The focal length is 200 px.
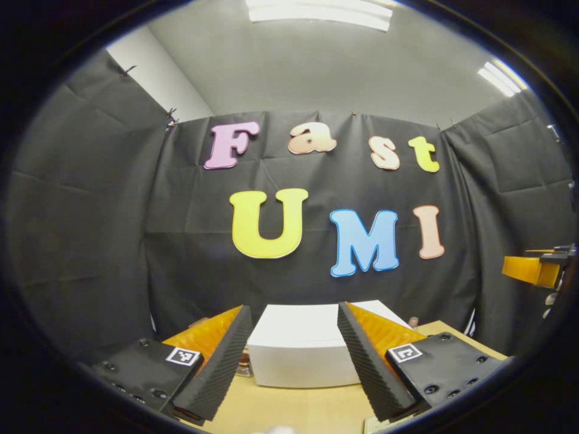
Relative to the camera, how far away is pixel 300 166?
94.7cm

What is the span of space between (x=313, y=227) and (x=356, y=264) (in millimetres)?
270

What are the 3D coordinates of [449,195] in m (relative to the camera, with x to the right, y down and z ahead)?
(0.979, -0.155, 0.879)

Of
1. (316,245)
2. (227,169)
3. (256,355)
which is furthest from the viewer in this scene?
(227,169)

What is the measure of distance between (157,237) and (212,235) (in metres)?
0.315

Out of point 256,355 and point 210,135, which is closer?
point 256,355

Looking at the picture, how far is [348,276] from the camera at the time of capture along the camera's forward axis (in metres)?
0.790

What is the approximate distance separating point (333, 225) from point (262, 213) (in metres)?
0.325

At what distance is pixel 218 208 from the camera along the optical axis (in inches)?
33.74

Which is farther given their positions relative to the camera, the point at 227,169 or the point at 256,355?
the point at 227,169

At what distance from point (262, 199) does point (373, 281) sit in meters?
0.674

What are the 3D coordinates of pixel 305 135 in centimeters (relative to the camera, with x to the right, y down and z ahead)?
(9.1, -52.9, 101.6)

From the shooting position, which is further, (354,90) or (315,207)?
(354,90)

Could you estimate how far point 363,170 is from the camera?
938 millimetres

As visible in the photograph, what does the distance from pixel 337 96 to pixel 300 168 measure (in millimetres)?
2021

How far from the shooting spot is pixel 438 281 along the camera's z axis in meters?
0.747

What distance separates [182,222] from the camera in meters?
0.826

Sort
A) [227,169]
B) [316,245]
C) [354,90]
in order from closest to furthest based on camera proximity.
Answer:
[316,245] < [227,169] < [354,90]

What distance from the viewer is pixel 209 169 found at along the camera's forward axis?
3.059 ft

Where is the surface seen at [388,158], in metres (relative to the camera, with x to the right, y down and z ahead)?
(0.568, -0.384, 0.965)

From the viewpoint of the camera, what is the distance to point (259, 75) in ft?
6.027

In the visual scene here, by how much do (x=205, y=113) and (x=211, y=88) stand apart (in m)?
0.460

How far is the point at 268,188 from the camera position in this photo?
2.963ft
